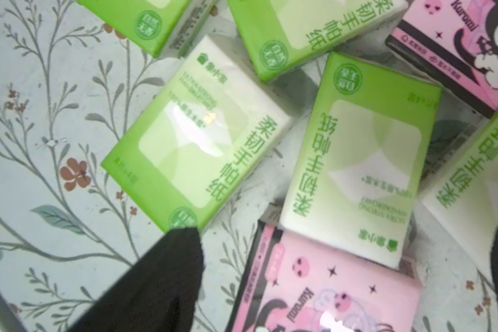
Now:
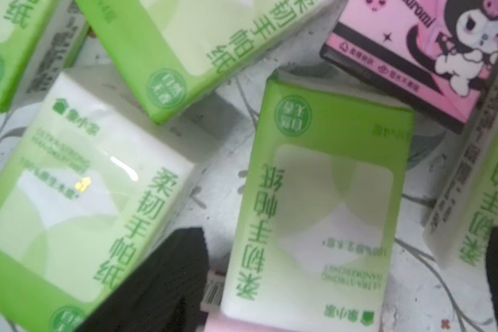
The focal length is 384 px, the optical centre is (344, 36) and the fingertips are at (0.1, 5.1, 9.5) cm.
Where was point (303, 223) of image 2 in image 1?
[348, 161]
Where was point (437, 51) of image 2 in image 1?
[477, 50]
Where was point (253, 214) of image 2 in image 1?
[311, 150]
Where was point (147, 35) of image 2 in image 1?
[266, 14]
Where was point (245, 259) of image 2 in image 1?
[301, 184]
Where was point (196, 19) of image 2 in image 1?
[302, 8]
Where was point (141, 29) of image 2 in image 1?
[262, 9]
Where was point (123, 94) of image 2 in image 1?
[242, 58]
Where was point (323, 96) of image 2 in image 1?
[372, 67]
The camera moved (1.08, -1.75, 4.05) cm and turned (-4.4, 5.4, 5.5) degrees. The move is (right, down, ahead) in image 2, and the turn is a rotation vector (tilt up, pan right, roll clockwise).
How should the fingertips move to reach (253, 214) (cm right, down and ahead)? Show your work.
Match in image 1: (311, 150)
Lens distortion: small
With the camera's turn undone = (311, 150) rotated by (4.4, -5.4, -5.5) degrees = (285, 124)
Disparity in y = 124 - 214 = -90 px
Pixels from centre = 124 - 36 = 88 px
Depth = (focal length * move down - pixels from centre * move ahead) / disparity = (384 * (-1.75) - 88 * 4.05) / (-90) = (-672 - 356.4) / (-90) = -1028.4 / (-90) = 11.4 cm
Right of the camera: about -2.7 cm
Down from the camera: about 4.9 cm
From the fingertips = (right, down, depth) - fingertips = (-2.7, 4.9, 11.4) - (0.1, 5.1, 9.5) = (-2.8, -0.2, 1.9) cm
Between the fingers? no
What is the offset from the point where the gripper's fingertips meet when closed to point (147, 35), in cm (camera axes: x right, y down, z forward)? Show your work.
Match in image 1: (266, 14)
Lens distortion: small
With the camera's turn undone = (266, 14) rotated by (4.4, -5.4, -5.5) degrees = (224, -7)
Disparity in x = 224 - 147 = 77 px
Pixels from centre = 224 - 344 = -120 px
Depth = (focal length * move right - pixels from centre * move ahead) / disparity = (384 * 1.08 - (-120) * 4.05) / 77 = (414.72 - (-486)) / 77 = 900.72 / 77 = 11.7 cm
Right of the camera = (x - centre x) * depth / focal length = (147 - 344) * 11.7 / 384 = -6.0 cm
Down from the camera = (y - centre y) * depth / focal length = (35 - 36) * 11.7 / 384 = 0.0 cm
From the fingertips = (right, down, depth) - fingertips = (-6.0, 0.0, 11.7) - (0.1, 5.1, 9.5) = (-6.1, -5.1, 2.2) cm
Between the fingers? no
